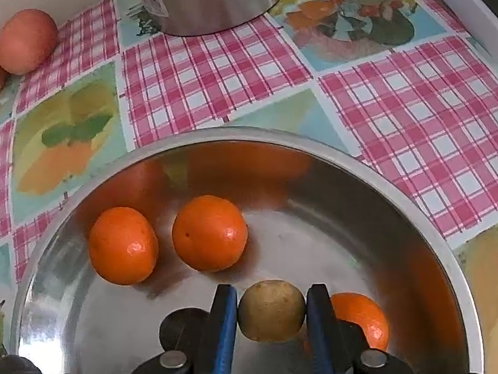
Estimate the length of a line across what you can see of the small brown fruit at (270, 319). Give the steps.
Real size ≈ 2.4 cm
Opposite edges: (270, 342), (272, 279)
Apparent size = √((272 - 270)² + (342 - 279)²) = 63 px
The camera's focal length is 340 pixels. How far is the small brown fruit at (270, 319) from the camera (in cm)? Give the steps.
Depth = focal length · real size / apparent size = 340 · 2.4 / 63 = 13.0 cm
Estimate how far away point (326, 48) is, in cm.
21.6
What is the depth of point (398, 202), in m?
0.138
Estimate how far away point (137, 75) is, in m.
0.237
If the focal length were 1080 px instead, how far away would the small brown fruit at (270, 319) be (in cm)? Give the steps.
Depth = focal length · real size / apparent size = 1080 · 2.4 / 63 = 41.1 cm
